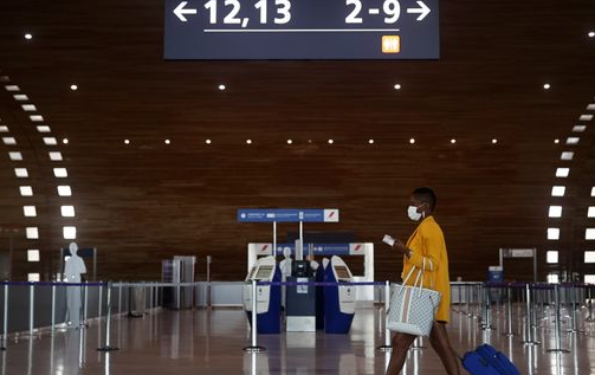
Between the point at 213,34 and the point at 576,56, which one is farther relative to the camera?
the point at 576,56

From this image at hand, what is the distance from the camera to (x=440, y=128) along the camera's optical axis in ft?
93.3

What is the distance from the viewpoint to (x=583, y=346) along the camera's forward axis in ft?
42.5

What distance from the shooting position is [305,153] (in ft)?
101

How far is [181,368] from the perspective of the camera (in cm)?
955

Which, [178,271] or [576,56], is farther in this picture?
[178,271]

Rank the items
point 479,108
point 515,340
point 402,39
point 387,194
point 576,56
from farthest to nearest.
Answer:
point 387,194 → point 479,108 → point 576,56 → point 515,340 → point 402,39

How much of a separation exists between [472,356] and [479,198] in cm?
2684

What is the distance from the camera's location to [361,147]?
1188 inches

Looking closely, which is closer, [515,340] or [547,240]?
[515,340]

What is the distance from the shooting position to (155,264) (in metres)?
35.2

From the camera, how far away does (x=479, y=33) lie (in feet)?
66.4

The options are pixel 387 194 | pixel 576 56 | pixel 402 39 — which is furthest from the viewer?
pixel 387 194

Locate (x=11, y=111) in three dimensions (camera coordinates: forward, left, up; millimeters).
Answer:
(27540, 9119, 2414)

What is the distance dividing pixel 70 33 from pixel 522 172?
1774cm

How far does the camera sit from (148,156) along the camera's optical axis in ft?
101

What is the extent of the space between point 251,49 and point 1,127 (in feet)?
73.6

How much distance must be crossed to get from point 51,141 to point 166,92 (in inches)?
268

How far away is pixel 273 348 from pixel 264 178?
20056 millimetres

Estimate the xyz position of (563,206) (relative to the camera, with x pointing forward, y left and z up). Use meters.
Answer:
(33.65, -10.40, -0.74)

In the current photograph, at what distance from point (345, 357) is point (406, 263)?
15.8 feet

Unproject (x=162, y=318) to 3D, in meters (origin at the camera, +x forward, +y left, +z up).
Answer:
(22.11, 3.43, -3.34)

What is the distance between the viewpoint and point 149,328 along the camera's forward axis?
1763 cm
